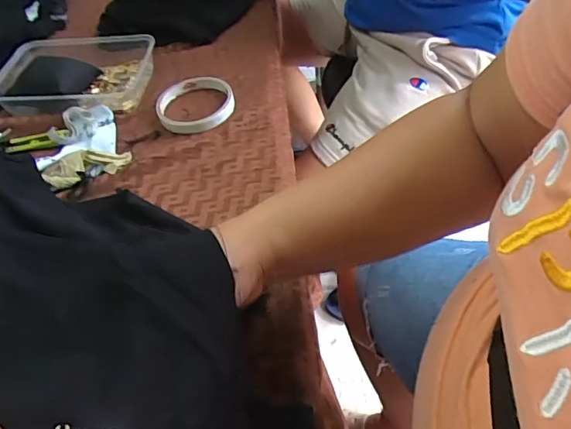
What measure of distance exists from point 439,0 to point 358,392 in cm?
72.1

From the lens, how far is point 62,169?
18.32 inches

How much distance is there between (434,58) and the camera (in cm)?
68.1

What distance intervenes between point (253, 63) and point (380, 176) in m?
0.33

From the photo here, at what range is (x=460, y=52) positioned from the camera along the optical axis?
67.7 centimetres

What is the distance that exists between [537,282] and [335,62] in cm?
78.9

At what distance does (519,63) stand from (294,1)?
88.8cm

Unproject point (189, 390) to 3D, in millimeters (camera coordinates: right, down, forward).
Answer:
(-43, 78, 213)

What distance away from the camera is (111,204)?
1.410 feet

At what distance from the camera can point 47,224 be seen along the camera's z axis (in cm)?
39.7

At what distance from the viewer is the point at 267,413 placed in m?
0.27

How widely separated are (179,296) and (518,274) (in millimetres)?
156

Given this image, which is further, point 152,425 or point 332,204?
point 332,204

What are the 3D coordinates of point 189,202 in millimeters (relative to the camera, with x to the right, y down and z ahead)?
(-88, -11, 441)

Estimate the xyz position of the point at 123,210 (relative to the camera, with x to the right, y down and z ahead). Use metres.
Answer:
(-0.140, -0.004, 0.416)

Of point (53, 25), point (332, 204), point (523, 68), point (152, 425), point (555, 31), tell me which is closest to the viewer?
point (152, 425)

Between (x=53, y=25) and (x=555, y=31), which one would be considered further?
(x=53, y=25)

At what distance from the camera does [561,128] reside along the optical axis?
0.19m

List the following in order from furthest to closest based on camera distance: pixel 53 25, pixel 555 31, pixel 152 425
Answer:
1. pixel 53 25
2. pixel 555 31
3. pixel 152 425

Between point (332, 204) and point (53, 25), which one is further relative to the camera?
point (53, 25)

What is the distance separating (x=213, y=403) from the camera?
218 millimetres

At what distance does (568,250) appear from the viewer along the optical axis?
177 millimetres

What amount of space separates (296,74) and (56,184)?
0.81 m
